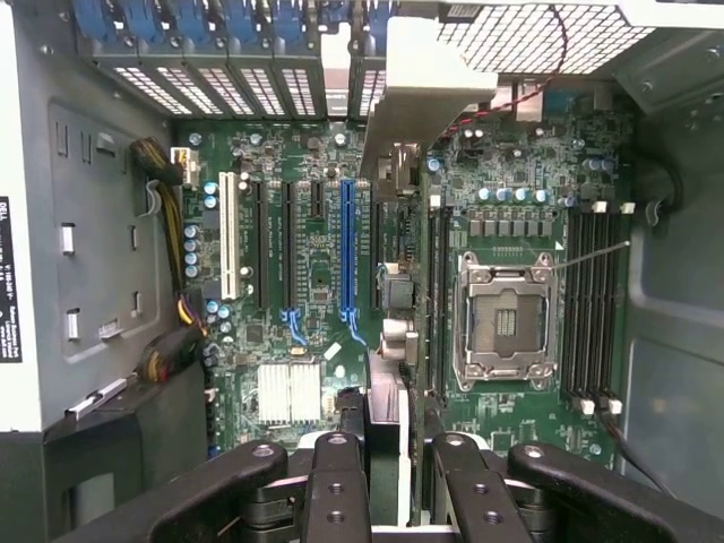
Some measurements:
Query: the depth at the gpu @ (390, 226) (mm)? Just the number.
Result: 316
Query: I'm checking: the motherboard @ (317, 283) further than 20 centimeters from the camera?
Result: Yep
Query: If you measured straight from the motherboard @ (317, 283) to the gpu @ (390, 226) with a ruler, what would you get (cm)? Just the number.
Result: 6.6
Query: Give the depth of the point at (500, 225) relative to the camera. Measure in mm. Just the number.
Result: 314
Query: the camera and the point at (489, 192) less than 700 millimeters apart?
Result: Yep
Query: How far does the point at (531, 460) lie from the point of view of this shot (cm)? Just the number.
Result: 9.8
